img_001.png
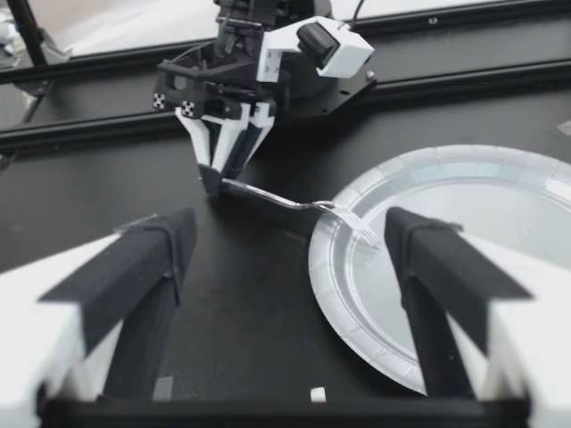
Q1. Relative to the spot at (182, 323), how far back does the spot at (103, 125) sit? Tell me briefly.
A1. Close to 203 mm.

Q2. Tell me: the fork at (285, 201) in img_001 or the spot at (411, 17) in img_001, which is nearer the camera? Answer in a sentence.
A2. The fork at (285, 201) in img_001 sits closer.

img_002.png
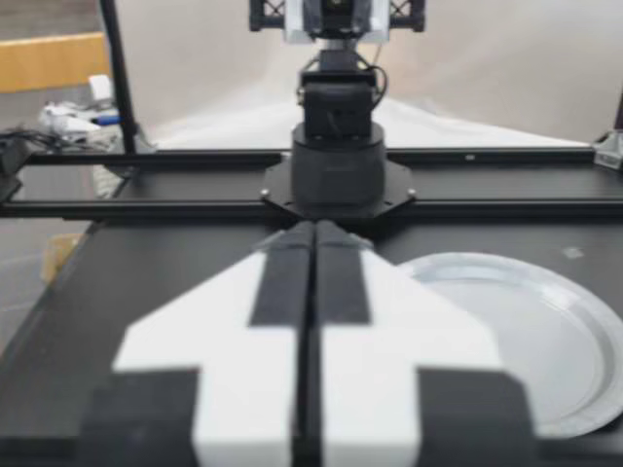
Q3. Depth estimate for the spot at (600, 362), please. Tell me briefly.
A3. About 545 mm from the camera.

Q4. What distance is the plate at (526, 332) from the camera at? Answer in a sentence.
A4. The camera is 584 mm from the plate at (526, 332).

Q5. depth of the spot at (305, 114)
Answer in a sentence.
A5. I'd say 729 mm.

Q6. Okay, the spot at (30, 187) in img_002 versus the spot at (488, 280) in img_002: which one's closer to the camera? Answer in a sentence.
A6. I'd say the spot at (488, 280) in img_002.

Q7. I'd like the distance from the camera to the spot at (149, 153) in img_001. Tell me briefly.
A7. Close to 589 mm.

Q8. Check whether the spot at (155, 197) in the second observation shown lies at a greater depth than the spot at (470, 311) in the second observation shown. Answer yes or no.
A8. yes

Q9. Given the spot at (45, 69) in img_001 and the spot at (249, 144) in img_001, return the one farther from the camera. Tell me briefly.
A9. The spot at (45, 69) in img_001.

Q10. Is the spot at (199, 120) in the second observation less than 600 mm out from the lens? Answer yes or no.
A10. no

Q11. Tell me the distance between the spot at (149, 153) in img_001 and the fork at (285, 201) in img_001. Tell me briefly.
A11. Around 177 mm, point to point.

